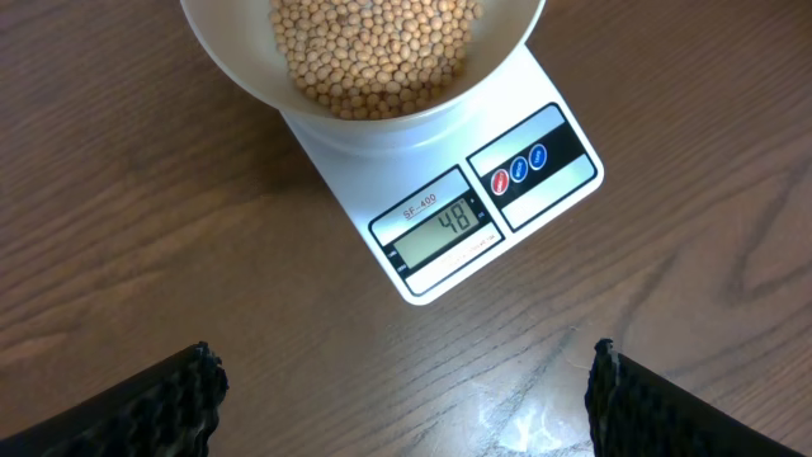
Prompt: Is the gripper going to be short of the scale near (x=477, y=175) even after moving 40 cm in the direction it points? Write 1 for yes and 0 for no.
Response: 0

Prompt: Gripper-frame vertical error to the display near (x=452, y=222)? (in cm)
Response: down by 3.6

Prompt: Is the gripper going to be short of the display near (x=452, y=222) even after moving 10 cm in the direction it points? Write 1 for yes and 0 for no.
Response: 1

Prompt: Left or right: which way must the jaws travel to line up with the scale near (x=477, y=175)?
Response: right

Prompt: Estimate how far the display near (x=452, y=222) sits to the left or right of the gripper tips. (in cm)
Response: right by 2.7

